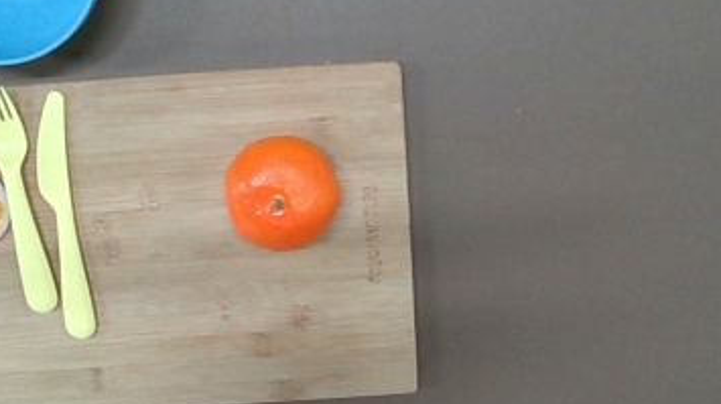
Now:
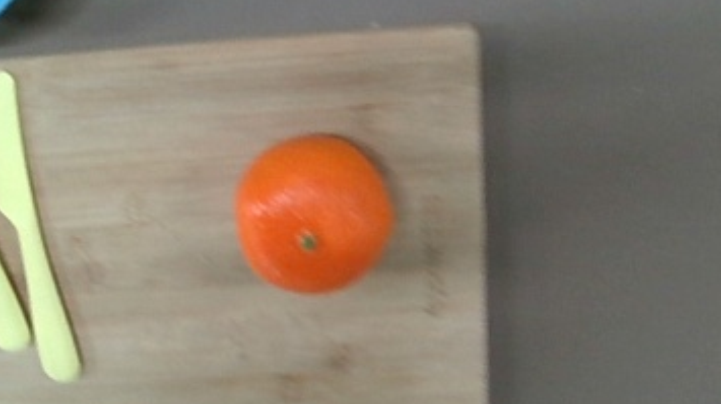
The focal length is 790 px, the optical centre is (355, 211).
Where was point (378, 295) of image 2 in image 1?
[331, 266]
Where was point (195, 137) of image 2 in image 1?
[196, 141]
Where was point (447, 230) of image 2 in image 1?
[382, 213]
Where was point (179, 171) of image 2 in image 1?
[182, 167]
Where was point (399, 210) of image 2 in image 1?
[346, 197]
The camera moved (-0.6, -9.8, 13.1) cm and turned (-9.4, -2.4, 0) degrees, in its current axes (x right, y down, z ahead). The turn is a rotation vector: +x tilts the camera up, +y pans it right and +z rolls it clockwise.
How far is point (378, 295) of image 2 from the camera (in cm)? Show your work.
Match in image 1: (331, 266)
Lens distortion: small
With the camera's turn undone = (331, 266) rotated by (9.4, 2.4, 0) degrees = (364, 136)
Shift in y = 136 − 295 = -159 px
Pixels from centre = 136 − 211 = -75 px
Depth = (focal length × move down − pixels from centre × move ahead) / shift = (790 × (-9.8) − (-75) × 13.1) / (-159) = (-7742 − (-982.5)) / (-159) = -6759.5 / (-159) = 42.5 cm
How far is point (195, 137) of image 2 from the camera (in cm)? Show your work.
Match in image 1: (196, 141)
Lens distortion: small
With the camera's turn undone = (196, 141) rotated by (9.4, 2.4, 0) degrees = (226, 8)
Shift in y = 8 − 137 = -129 px
Pixels from centre = 8 − 211 = -203 px
Depth = (focal length × move down − pixels from centre × move ahead) / shift = (790 × (-9.8) − (-203) × 13.1) / (-129) = (-7742 − (-2659.3)) / (-129) = -5082.7 / (-129) = 39.4 cm
